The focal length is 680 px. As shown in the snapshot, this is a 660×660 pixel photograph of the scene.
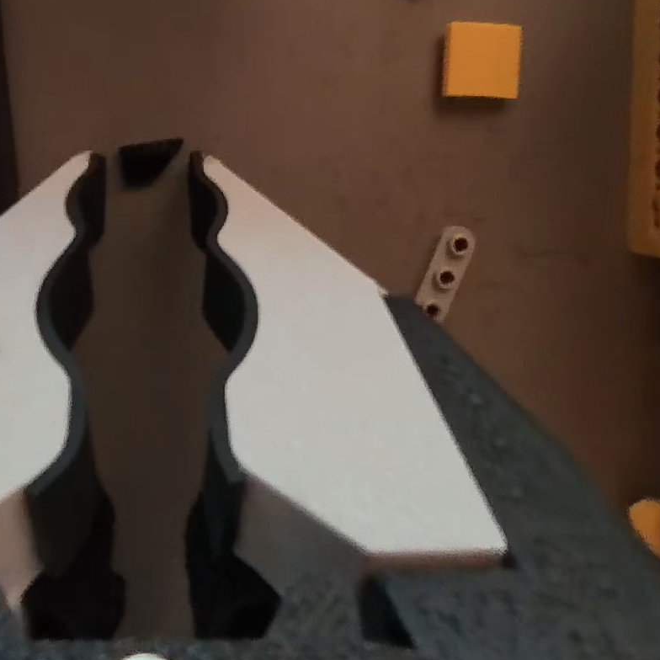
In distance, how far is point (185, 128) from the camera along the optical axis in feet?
0.479

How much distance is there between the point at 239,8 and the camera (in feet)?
0.472

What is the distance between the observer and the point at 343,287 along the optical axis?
0.100 metres

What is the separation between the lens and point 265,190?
154 mm

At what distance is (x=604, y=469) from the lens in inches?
7.47

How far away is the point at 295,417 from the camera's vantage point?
0.080m

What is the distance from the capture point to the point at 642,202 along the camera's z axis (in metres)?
0.173
